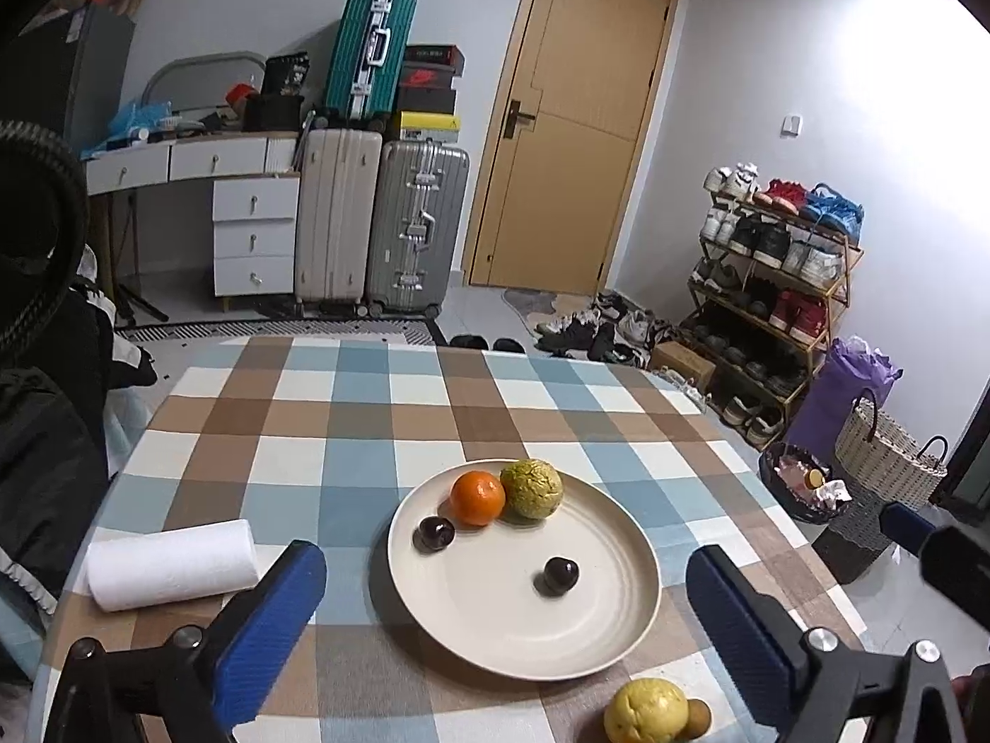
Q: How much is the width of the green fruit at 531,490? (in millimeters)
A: Just about 51 mm.
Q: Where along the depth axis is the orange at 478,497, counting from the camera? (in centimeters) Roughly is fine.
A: Roughly 35 cm from the viewpoint.
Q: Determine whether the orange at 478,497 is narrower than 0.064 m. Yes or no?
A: yes
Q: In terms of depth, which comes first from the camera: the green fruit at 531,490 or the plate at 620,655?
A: It's the plate.
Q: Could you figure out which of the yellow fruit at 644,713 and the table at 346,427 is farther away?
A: The table is further.
